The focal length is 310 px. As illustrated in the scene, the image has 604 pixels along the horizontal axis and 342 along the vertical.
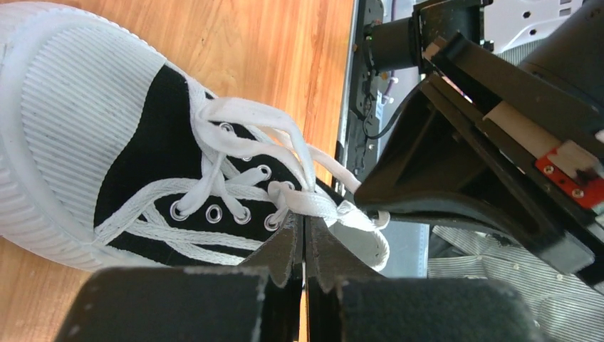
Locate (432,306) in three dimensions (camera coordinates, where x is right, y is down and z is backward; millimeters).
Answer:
(13, 14, -32)

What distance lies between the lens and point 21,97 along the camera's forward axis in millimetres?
89

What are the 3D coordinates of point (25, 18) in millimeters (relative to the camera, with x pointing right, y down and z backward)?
(-85, -47, -92)

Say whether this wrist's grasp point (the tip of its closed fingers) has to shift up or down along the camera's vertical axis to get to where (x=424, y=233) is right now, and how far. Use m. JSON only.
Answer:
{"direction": "down", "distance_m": 0.131}

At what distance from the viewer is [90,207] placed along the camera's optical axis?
0.105 metres

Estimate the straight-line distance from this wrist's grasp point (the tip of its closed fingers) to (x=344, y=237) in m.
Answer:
0.116

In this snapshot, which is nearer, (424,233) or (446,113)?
(446,113)

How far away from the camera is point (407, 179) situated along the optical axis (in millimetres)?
159

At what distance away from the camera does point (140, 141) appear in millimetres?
119

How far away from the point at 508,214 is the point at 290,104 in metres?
0.206

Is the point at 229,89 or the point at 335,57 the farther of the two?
the point at 335,57

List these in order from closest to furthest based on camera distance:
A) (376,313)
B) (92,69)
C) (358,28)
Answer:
(376,313), (92,69), (358,28)

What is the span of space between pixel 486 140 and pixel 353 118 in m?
0.293

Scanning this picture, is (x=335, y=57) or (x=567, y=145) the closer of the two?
(x=567, y=145)

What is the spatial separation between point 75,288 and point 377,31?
404 mm

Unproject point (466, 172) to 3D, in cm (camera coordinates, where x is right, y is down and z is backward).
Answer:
(6.6, -0.1, -12.8)

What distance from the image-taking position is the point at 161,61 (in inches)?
4.97

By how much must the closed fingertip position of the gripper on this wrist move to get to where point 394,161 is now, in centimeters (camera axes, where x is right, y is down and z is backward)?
(5.1, -2.5, -2.5)

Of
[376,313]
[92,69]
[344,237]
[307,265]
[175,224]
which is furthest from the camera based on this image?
[344,237]

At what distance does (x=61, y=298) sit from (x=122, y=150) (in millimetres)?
74

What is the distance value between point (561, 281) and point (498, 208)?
0.937 m

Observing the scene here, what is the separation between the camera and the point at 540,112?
0.303ft

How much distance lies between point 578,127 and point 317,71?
0.854 feet

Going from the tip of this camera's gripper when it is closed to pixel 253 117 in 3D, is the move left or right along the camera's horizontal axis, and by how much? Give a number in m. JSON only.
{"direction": "left", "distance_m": 0.021}

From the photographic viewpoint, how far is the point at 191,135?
13.6cm

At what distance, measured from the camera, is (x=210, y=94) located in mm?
143

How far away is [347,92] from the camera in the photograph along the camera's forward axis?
384mm
